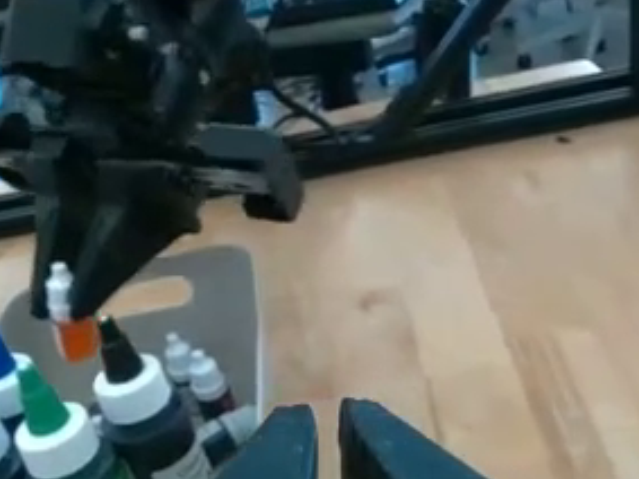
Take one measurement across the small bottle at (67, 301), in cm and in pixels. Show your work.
Real size ≈ 4.7 cm
Edges: (58, 264), (82, 360)
Size in pixels = √((82 - 58)² + (360 - 264)²) = 99 px
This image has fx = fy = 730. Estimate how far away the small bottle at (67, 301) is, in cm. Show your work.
Depth = focal length · real size / size in pixels = 730 · 4.7 / 99 = 34.7 cm
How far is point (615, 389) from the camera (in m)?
0.355
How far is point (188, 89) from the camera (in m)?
0.352
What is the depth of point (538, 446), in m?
0.335
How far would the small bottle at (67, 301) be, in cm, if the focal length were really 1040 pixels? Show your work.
Depth = focal length · real size / size in pixels = 1040 · 4.7 / 99 = 49.4 cm
